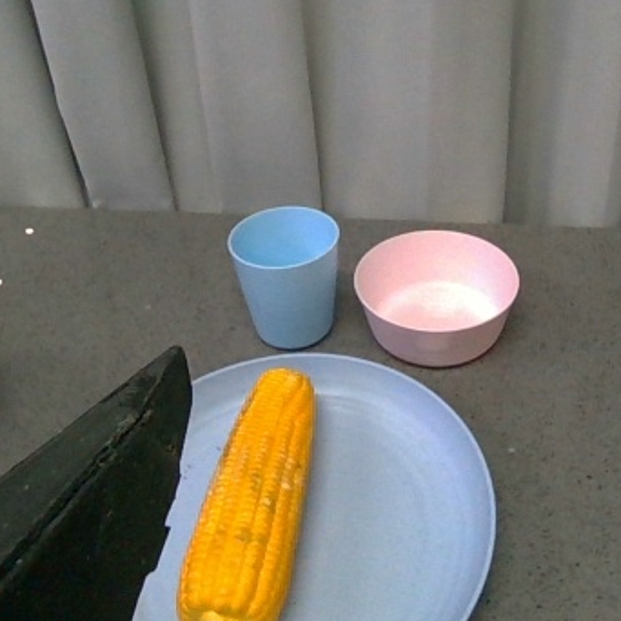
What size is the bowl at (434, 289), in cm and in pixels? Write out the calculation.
True size ≈ 11.4 cm
Edge pixels: (360, 298), (514, 298)
Size in pixels = 514 - 360 = 154 px
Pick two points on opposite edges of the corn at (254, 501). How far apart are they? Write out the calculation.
True size ≈ 4.8 cm
Edge pixels: (208, 493), (301, 510)
Size in pixels = √((301 - 208)² + (510 - 493)²) = 95 px
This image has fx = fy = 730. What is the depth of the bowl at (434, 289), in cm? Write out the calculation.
Depth = focal length × true size / size in pixels = 730 × 11.4 / 154 = 54.0 cm
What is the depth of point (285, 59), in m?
0.602
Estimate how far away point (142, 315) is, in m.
0.566
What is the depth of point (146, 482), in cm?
8.5
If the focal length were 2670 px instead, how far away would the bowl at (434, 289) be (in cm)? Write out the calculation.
Depth = focal length × true size / size in pixels = 2670 × 11.4 / 154 = 197.6 cm
